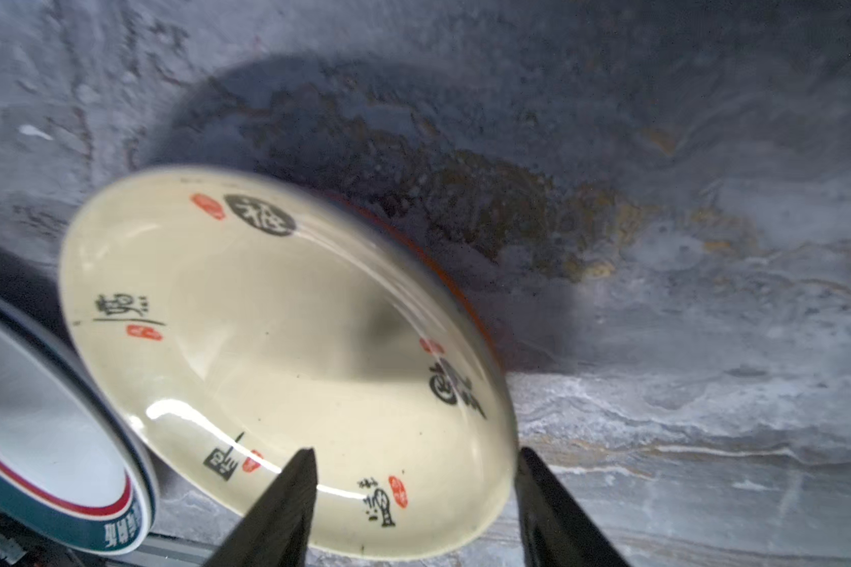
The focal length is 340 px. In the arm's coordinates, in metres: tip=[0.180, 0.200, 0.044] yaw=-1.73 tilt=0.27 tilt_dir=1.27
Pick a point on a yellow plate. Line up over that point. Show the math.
Yellow plate: at (267, 334)
Where the gripper would land: (430, 403)
Error right in the picture ≈ -0.058 m
Error up in the picture ≈ 0.016 m
Picture right, in the arm's axes = (cos(yaw), sin(yaw)) = (cos(-1.73), sin(-1.73)) = (-0.159, -0.987)
Picture up, in the arm's axes = (-sin(yaw), cos(yaw)) = (0.987, -0.159)
Move = error right × picture right + error up × picture up = -0.058 × (-0.159, -0.987) + 0.016 × (0.987, -0.159) = (0.025, 0.055) m
Target = tip + move = (0.180, 0.200) + (0.025, 0.055) = (0.205, 0.255) m
Length of the move = √(0.025² + 0.055²) = 0.060 m
Lined up to begin with (within 0.02 m)? 0.060 ≥ 0.02, so no
